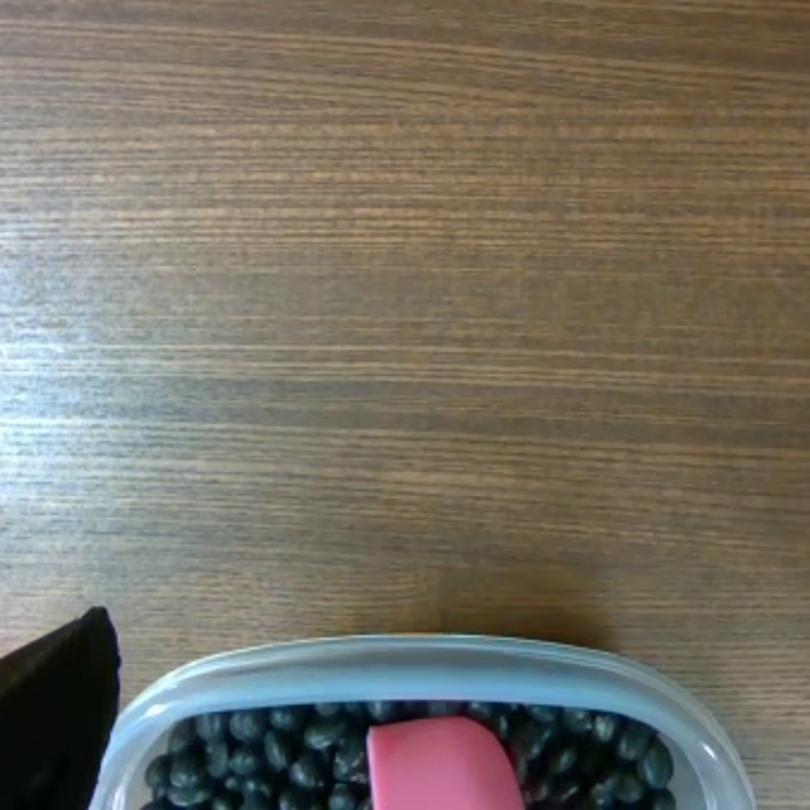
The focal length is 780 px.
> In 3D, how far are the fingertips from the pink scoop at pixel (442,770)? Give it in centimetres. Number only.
11.2
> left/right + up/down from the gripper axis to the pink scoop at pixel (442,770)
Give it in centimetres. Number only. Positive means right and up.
-1.3, -9.4
